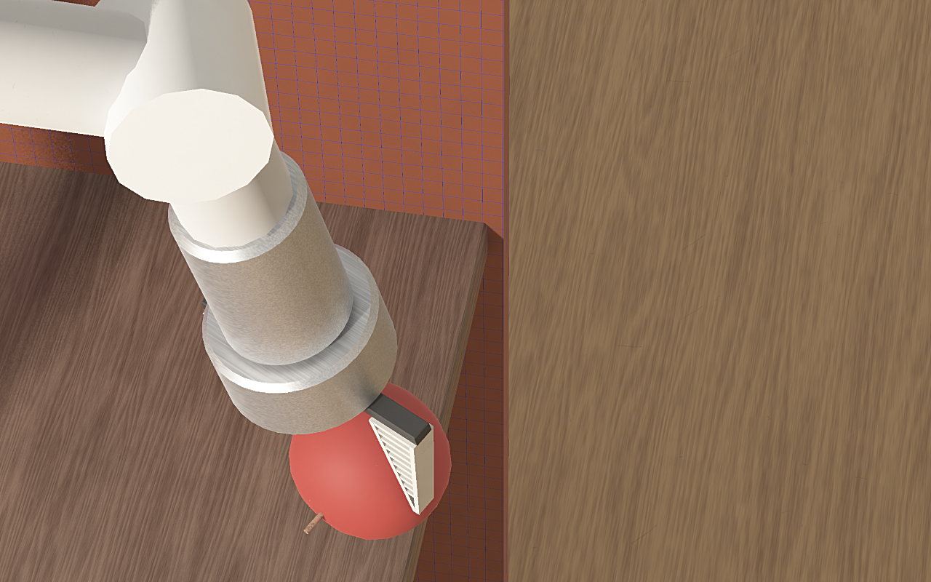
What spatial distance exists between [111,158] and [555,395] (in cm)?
160.9

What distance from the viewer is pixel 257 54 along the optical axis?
103.8 centimetres

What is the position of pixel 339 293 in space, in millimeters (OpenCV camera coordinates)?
(-48, 1, 1129)

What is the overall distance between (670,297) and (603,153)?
18.4 cm

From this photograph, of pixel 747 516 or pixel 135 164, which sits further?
pixel 747 516

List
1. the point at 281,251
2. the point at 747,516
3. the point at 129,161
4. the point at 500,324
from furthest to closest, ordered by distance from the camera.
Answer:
the point at 747,516
the point at 500,324
the point at 281,251
the point at 129,161

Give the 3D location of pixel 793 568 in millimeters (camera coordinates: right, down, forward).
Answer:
(274, 231, 2483)

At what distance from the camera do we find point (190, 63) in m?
1.00

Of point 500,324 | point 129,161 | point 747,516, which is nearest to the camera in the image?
point 129,161

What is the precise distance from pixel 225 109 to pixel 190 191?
4.1cm

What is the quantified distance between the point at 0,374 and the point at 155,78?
77.7cm

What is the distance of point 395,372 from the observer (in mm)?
1745

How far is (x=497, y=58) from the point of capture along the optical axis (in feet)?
5.60

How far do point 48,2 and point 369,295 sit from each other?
0.656 feet

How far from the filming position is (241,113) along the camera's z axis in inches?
39.60

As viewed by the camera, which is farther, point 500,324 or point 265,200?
point 500,324

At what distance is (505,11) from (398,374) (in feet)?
0.73

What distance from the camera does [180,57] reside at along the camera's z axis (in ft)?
3.29

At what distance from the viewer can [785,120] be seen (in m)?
2.81

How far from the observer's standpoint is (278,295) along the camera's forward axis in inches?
43.30

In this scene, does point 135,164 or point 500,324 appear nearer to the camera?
point 135,164

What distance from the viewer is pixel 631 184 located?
9.059 ft

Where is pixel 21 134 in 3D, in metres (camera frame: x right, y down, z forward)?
(-0.273, -0.096, 1.832)
